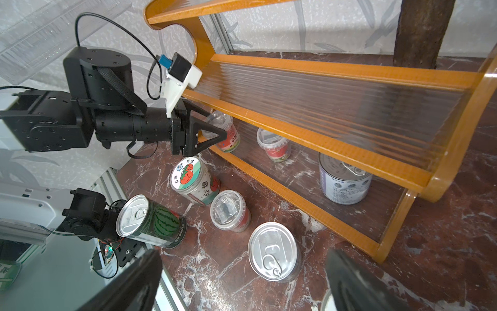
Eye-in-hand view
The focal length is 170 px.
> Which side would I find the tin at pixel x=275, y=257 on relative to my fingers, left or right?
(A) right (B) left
A
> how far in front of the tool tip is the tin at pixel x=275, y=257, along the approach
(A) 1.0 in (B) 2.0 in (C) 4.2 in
C
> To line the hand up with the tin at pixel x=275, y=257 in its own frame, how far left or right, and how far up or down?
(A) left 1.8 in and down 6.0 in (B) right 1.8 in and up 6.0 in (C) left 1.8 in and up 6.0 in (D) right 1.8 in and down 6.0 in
D
